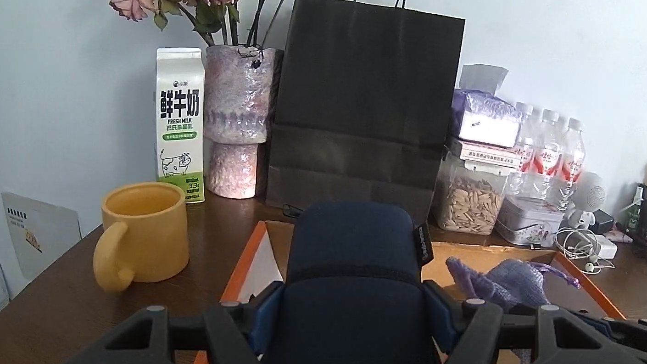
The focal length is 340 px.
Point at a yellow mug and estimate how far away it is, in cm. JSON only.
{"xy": [142, 236], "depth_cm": 27.7}
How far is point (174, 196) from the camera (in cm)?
33.6
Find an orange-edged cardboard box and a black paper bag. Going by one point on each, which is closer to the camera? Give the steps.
Orange-edged cardboard box: at (586, 286), depth ≈ 28.0 cm
Black paper bag: at (365, 107), depth ≈ 47.9 cm
Depths: 28.0 < 47.9
Answer: orange-edged cardboard box
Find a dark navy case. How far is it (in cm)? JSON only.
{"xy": [351, 263], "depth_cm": 14.0}
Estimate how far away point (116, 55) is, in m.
0.537
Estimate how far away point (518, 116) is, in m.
0.456
